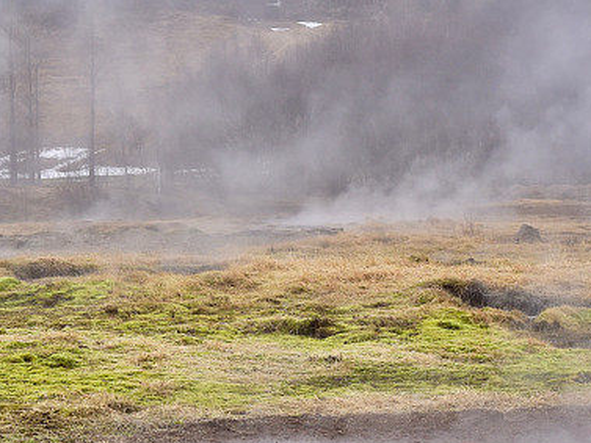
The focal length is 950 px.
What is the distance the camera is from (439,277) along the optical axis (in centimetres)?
2151

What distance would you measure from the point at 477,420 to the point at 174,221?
3599 cm

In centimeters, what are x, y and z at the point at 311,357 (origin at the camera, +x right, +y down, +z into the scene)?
(26, 222, 1542)

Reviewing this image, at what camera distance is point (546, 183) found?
63333 millimetres

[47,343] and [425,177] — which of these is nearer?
[47,343]

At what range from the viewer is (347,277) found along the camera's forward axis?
22.7 metres

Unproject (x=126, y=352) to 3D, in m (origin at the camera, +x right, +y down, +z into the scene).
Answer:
(-2.72, 2.13, 15.54)

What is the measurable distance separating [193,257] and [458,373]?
16.1m

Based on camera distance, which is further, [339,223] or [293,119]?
[293,119]

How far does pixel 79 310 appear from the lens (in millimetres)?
20004

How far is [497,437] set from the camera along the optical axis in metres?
11.3

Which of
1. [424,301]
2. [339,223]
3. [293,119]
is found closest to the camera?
[424,301]

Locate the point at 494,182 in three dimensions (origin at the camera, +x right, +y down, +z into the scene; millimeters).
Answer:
(13323, -2630, 63196)

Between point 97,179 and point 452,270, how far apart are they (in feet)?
146

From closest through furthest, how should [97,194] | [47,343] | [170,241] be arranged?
[47,343] → [170,241] → [97,194]

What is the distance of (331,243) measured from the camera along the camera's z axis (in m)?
33.3

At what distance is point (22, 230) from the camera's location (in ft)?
140

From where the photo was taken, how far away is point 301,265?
83.9 ft

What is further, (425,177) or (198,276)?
(425,177)

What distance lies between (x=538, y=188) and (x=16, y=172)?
34884 mm

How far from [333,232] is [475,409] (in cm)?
2684

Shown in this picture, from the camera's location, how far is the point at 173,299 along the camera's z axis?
20835 mm

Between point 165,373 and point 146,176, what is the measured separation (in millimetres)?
52900
